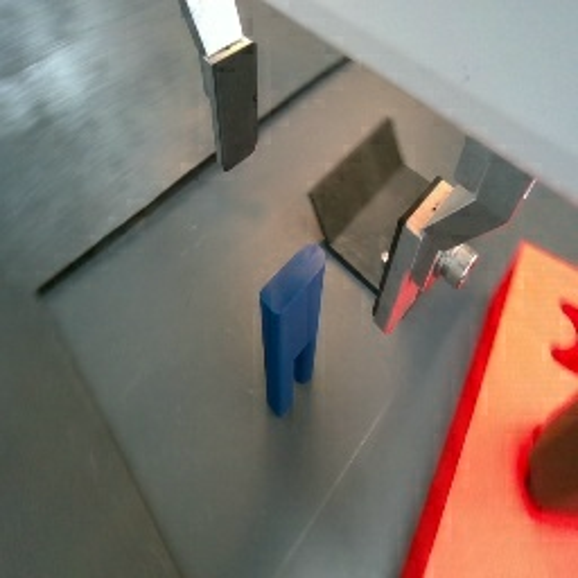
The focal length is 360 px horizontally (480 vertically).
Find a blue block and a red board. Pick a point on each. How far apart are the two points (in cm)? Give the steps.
Blue block: pixel (292, 299), depth ≈ 17.5 cm
Red board: pixel (479, 518), depth ≈ 17.5 cm
Gap in the image plane ≈ 12.5 cm
Depth gap = 17.5 - 17.5 = 0.0 cm
Total distance = √(gap in the image plane² + depth gap²) = √(12.5² + 0.0²) = 12.5 cm
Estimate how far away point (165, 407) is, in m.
0.255
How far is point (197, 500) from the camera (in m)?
0.227
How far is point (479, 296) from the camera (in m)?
0.297
